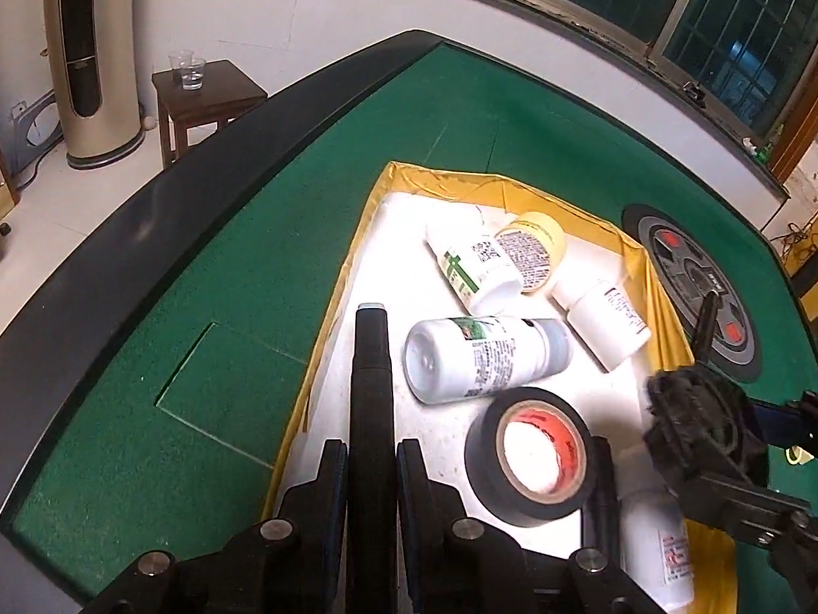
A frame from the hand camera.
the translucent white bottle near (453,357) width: 0.031 meters.
